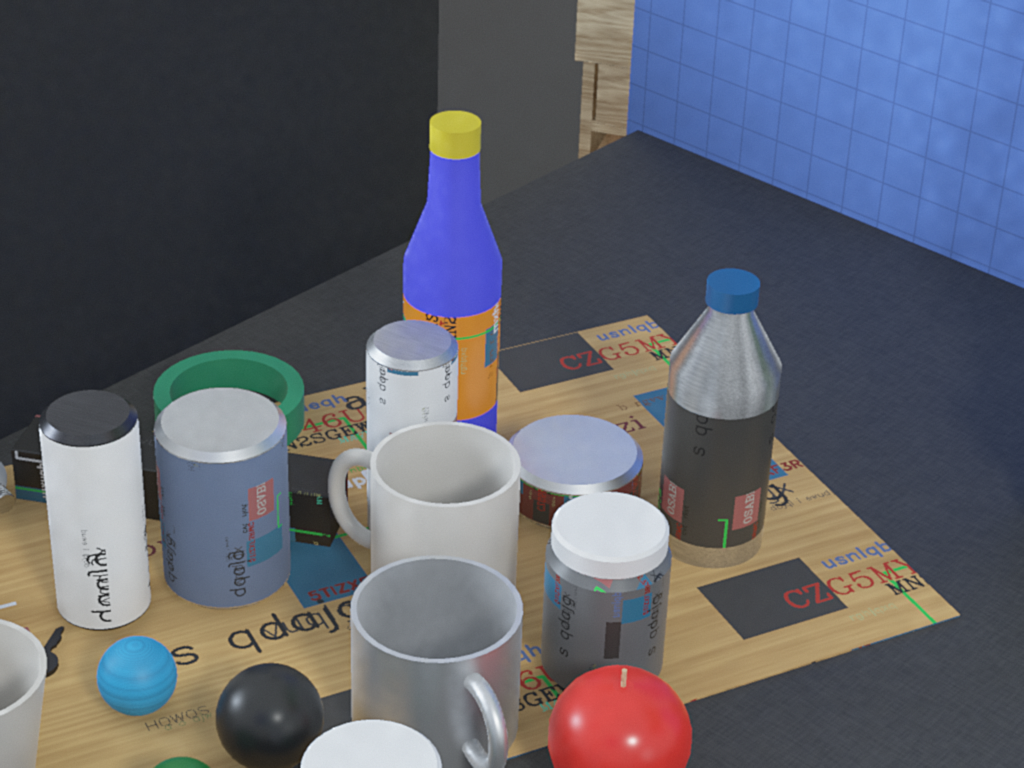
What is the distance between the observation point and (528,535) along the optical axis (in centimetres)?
134.2

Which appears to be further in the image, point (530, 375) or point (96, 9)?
point (96, 9)

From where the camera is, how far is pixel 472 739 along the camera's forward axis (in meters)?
1.150

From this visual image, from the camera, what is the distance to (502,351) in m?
1.521

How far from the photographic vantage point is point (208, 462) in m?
1.212

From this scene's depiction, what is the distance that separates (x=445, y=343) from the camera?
4.171ft

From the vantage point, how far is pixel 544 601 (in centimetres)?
120.9

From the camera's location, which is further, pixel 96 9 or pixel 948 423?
pixel 96 9

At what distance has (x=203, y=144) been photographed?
1803 millimetres

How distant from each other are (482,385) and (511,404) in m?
0.099

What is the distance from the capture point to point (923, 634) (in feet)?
4.183

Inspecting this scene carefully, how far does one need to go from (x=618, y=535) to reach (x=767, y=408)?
14.5 centimetres

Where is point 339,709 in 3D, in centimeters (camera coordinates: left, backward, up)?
(9.4, -120.3, -17.8)

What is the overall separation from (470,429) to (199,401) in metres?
0.155

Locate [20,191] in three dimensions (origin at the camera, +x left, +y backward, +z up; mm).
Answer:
(373, -1675, 146)

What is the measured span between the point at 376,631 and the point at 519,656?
86mm

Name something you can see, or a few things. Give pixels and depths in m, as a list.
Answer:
- jar (605,586): 1.170 m
- can (223,497): 1.225 m
